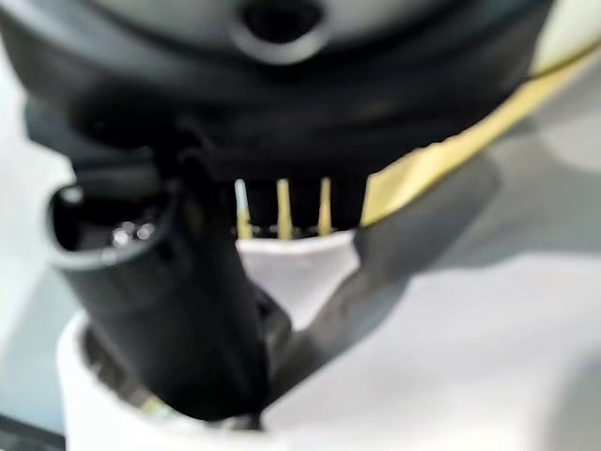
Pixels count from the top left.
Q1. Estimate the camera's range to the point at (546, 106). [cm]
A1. 12.5

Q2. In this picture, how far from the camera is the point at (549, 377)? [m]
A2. 0.049

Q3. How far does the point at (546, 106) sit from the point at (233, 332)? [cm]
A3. 16.0

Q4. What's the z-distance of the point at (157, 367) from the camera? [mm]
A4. 60

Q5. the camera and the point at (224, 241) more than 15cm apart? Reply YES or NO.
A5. NO

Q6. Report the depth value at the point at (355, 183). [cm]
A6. 10.5

